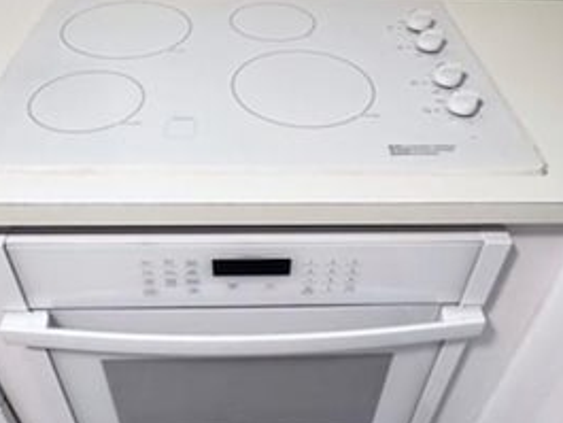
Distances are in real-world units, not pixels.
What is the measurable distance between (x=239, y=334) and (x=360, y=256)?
8.0 inches

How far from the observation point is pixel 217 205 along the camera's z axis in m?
0.58

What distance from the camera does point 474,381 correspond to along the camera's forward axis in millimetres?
918

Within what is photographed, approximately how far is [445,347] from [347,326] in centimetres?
15

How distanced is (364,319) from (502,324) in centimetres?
22

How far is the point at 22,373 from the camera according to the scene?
2.74ft

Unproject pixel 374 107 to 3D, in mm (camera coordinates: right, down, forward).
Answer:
(121, -135, 702)

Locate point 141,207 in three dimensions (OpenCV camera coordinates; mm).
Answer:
(-141, -7, 577)

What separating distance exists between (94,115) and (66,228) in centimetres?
14

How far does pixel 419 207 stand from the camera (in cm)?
59

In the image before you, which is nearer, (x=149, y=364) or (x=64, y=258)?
(x=64, y=258)

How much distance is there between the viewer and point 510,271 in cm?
72

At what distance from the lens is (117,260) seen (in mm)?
633

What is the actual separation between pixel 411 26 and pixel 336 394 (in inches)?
23.1

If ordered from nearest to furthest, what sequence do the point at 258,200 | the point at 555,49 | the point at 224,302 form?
the point at 258,200
the point at 224,302
the point at 555,49

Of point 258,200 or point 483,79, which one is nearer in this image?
point 258,200

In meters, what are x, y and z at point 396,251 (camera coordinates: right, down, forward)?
(0.13, 0.04, 0.65)

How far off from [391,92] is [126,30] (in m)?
0.41

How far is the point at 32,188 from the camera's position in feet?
1.92

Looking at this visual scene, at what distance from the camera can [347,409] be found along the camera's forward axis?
0.94m

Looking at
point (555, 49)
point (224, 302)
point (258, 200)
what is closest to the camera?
point (258, 200)

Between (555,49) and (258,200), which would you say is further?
(555,49)

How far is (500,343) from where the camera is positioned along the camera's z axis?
84 cm
